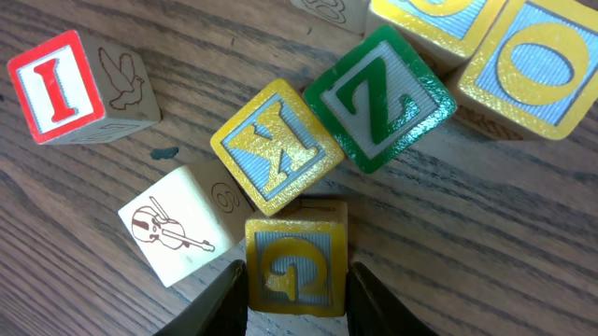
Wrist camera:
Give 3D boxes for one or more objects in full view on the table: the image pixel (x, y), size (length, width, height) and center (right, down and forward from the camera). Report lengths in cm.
white wooden block: [73, 87], [3.1, 3.1, 3.1], [-7.5, -2.7, 11.1] cm

